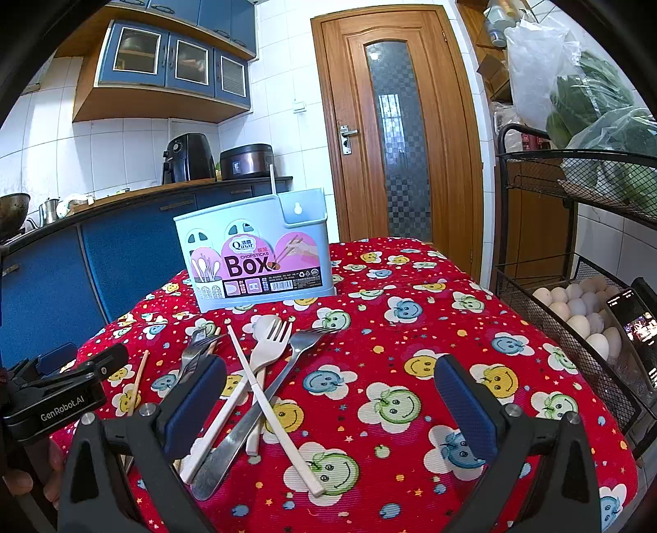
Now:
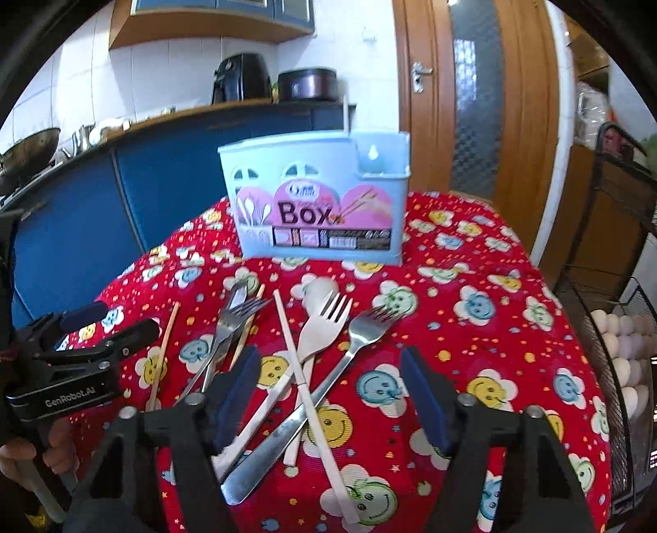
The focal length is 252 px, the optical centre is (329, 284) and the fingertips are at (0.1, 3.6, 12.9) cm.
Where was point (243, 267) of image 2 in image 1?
[201, 318]
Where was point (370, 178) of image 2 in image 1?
[295, 226]
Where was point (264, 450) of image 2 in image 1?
[226, 444]
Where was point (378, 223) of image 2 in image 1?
[308, 263]
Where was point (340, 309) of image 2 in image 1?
[283, 332]
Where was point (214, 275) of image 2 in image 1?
[177, 326]
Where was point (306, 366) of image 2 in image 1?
[259, 376]
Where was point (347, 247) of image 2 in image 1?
[286, 289]
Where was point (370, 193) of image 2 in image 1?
[296, 239]
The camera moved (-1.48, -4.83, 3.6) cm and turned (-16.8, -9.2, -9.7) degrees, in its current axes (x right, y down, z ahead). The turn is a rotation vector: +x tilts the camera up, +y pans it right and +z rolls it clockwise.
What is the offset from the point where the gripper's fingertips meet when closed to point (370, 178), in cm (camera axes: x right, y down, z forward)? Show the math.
In image 1: (295, 226)
Lens distortion: too large to triangulate
Estimated depth: about 20.5 cm
Right of the camera: about 3.6 cm
Down from the camera: about -9.3 cm
Offset = (right, down, depth) - fingertips = (3.6, -9.3, 20.5) - (0.1, 3.6, 12.9) = (3.5, -12.9, 7.6) cm
Between the fingers? no
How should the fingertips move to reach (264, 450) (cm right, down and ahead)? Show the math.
In image 1: (226, 444)
Lens distortion: noticeable, but triangulation still works here
Without the rotation = (226, 444) rotated by (16.8, 9.2, 9.7) degrees = (264, 337)
Disparity in y = 337 - 450 = -113 px
Pixels from centre = 337 - 284 = 53 px
Depth = (focal length * move down - pixels from centre * move ahead) / disparity = (252 * (-4.83) - 53 * 3.6) / (-113) = (-1217.16 - 190.8) / (-113) = -1407.96 / (-113) = 12.5 cm
Right of the camera: about -3.9 cm
Down from the camera: about 10.1 cm
Offset = (right, down, depth) - fingertips = (-3.9, 10.1, 12.5) - (0.1, 3.6, 12.9) = (-4.0, 6.5, -0.4) cm
Between the fingers? no
